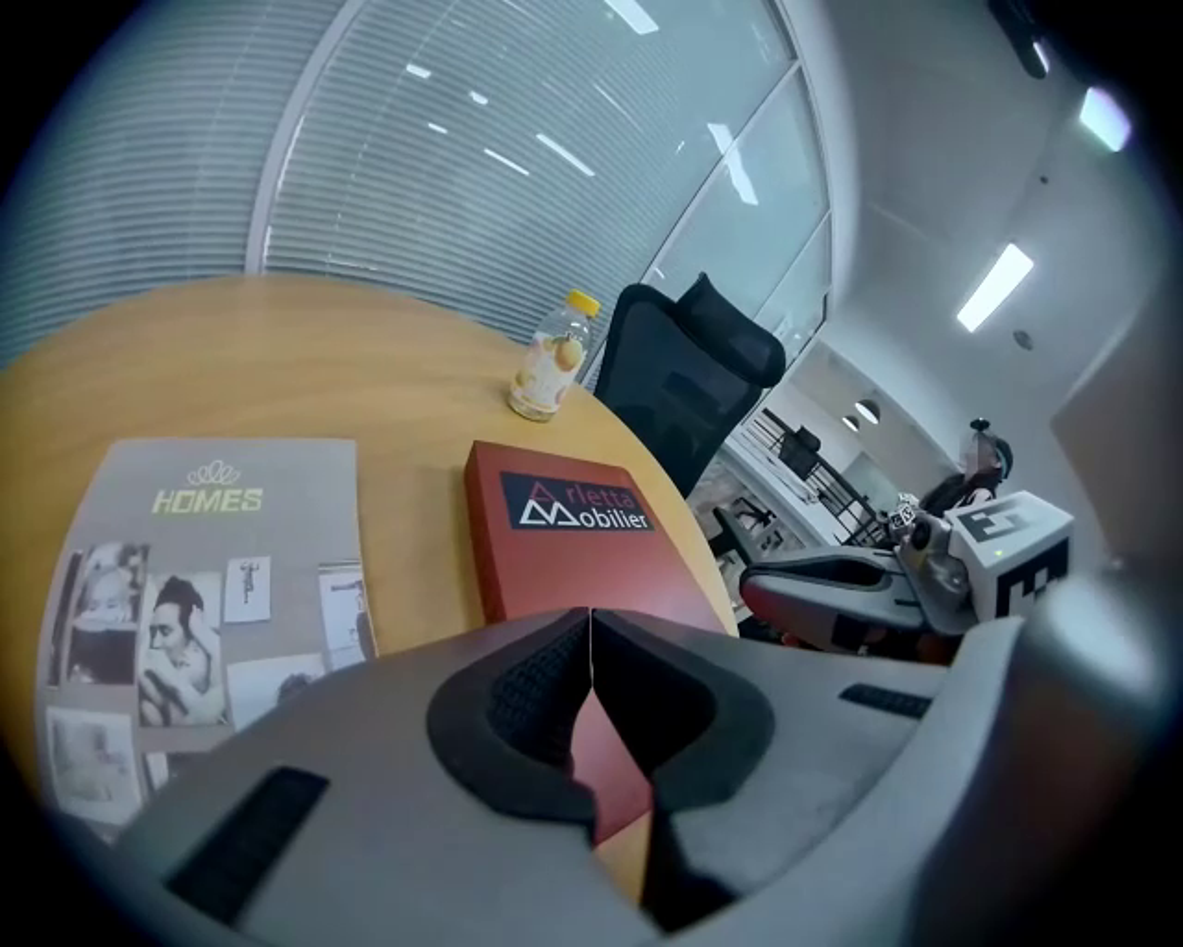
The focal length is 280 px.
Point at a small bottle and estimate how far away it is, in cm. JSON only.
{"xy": [557, 354], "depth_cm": 30.3}
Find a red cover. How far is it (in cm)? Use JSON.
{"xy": [564, 533], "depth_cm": 18.7}
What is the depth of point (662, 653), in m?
0.071
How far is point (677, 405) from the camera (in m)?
0.711
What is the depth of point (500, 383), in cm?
39.1
